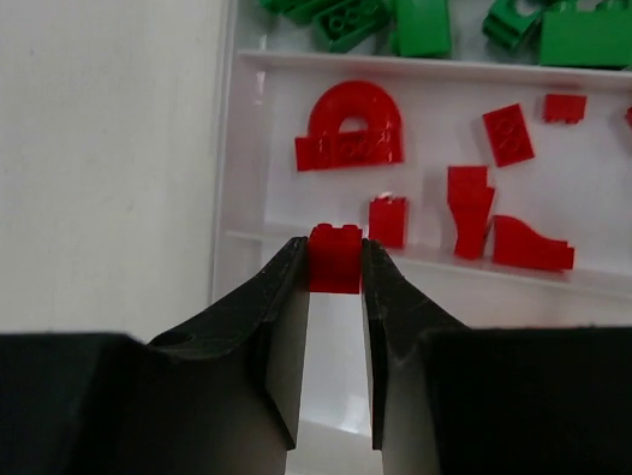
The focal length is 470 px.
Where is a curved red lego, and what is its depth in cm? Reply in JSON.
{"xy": [328, 148], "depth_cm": 21.4}
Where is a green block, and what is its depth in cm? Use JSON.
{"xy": [346, 23], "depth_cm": 20.6}
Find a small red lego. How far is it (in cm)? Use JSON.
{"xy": [505, 124], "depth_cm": 19.9}
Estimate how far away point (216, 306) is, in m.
0.09
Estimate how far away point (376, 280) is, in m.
0.10
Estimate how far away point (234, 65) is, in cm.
20.3
